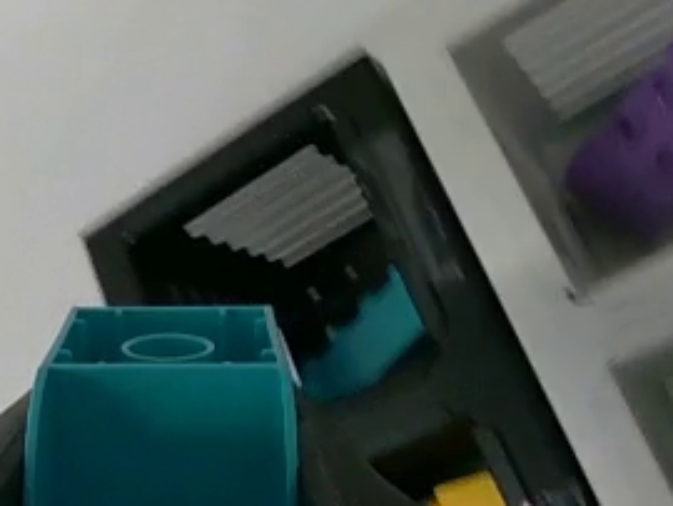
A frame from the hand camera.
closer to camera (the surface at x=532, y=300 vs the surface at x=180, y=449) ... the surface at x=180, y=449
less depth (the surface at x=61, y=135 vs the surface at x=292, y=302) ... the surface at x=292, y=302
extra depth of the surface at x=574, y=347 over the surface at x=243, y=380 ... 113 millimeters
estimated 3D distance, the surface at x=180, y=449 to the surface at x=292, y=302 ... 270 millimeters
